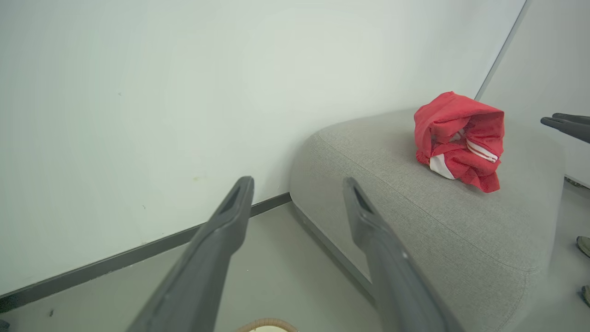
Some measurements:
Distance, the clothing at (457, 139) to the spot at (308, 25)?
approx. 39.7 cm
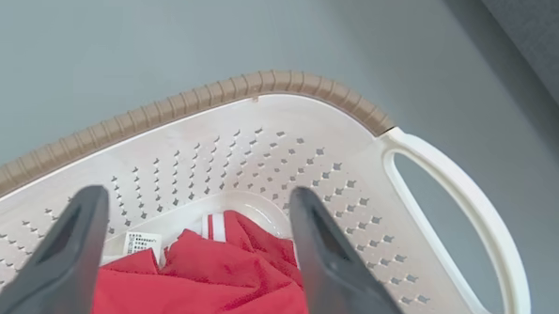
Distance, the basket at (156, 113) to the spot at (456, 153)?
approx. 32.0 cm
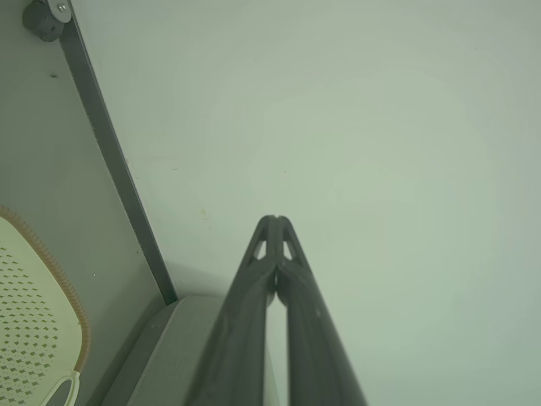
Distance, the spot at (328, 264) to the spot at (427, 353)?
approx. 49.2 cm
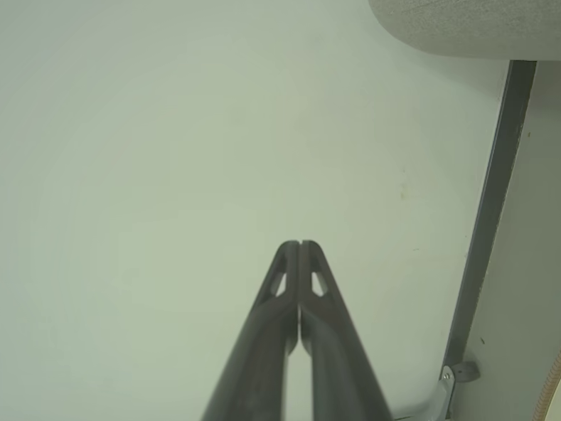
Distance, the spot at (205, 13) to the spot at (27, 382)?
approx. 77.9 cm
